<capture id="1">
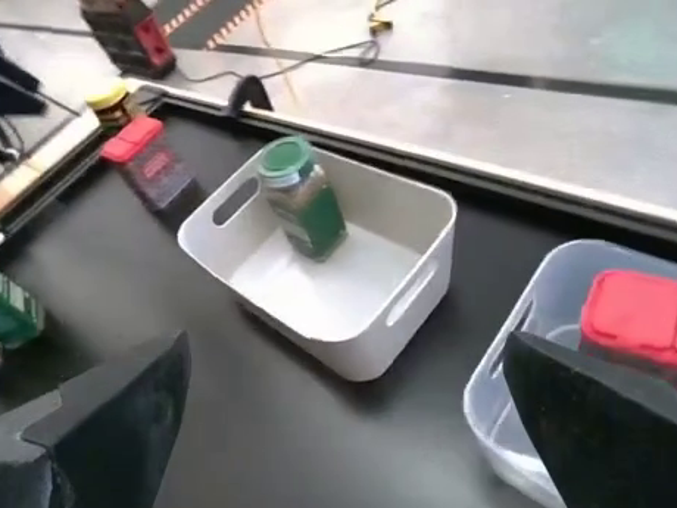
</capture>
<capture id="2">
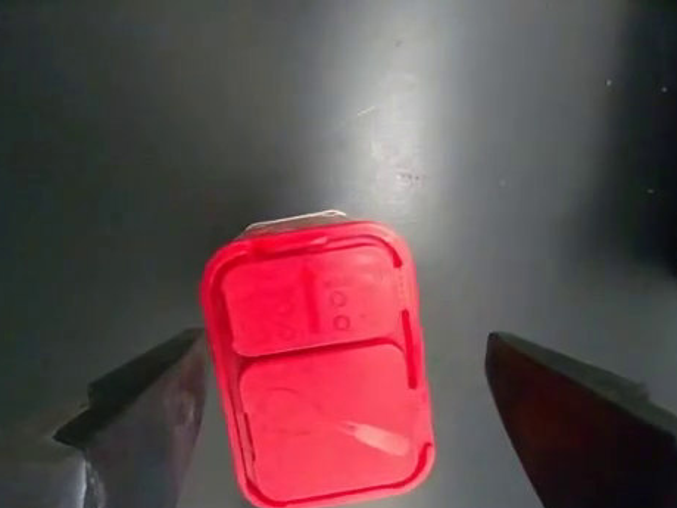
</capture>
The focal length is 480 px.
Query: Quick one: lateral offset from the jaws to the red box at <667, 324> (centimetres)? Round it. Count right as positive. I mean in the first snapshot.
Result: +17
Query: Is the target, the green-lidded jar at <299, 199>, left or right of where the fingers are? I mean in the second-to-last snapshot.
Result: left
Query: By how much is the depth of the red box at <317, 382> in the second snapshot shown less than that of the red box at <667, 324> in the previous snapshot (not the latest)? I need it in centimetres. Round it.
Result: 13
